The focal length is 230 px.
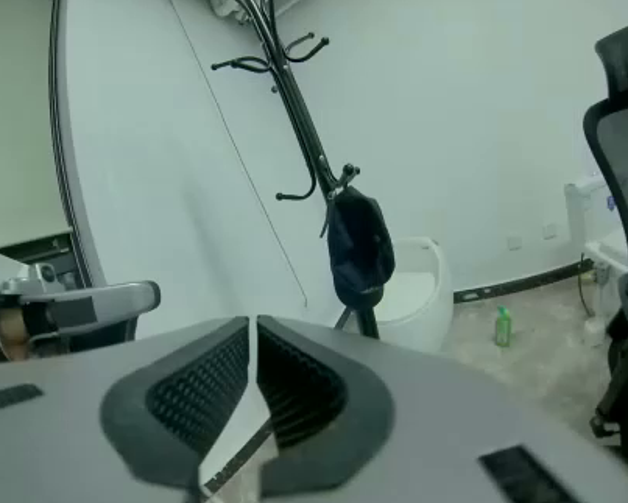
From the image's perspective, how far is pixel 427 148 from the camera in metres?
1.446

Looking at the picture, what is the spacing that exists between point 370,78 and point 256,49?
38.08 inches

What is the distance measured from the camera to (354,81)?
1.438 meters

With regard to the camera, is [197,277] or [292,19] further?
[292,19]

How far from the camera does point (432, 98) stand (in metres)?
1.316

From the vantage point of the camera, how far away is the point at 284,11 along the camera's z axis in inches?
53.34

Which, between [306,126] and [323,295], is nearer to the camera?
[306,126]

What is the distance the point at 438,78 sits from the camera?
1.250 metres

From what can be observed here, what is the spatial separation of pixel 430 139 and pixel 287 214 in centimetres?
105.6

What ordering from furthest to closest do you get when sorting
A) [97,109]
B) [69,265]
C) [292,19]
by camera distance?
[292,19]
[69,265]
[97,109]

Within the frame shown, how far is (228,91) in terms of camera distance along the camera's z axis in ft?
3.630

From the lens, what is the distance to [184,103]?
84.9cm

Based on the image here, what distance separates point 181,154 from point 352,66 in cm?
138.8

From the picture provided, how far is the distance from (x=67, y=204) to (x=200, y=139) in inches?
25.74

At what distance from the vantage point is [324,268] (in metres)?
1.688

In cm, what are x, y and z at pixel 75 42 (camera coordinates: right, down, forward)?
(-88.6, -79.5, 37.1)

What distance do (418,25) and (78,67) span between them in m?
1.959

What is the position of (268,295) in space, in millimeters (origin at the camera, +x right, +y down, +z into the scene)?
(-222, 226, 1196)

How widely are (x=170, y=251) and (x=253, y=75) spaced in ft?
4.572

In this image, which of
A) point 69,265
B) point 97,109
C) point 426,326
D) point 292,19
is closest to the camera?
point 97,109

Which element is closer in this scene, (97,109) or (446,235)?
(97,109)

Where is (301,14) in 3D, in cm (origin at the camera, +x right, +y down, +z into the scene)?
(2.8, -187.7, 133.8)

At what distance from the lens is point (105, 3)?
426mm
